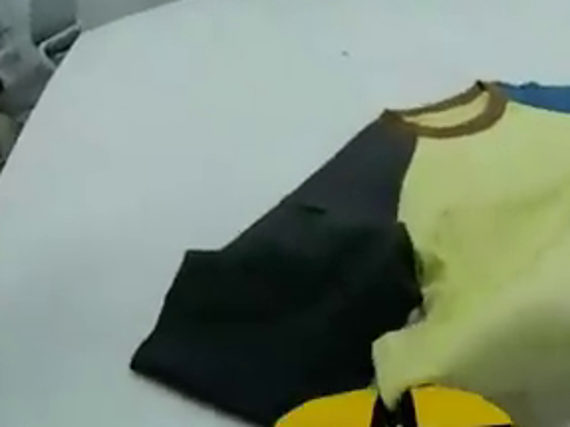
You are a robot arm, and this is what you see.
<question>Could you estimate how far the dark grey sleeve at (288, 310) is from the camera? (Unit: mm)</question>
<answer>I'd estimate 250 millimeters.</answer>
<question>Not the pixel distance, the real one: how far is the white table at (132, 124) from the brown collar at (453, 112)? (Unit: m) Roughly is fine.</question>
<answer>It's about 0.36 meters.</answer>
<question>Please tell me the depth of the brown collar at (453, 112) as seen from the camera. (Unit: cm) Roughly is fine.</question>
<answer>It's 38 centimeters away.</answer>
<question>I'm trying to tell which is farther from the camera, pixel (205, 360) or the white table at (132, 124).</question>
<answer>The more distant is the white table at (132, 124).</answer>
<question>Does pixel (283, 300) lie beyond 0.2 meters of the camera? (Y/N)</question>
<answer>Y</answer>
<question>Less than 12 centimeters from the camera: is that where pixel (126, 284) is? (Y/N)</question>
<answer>N</answer>
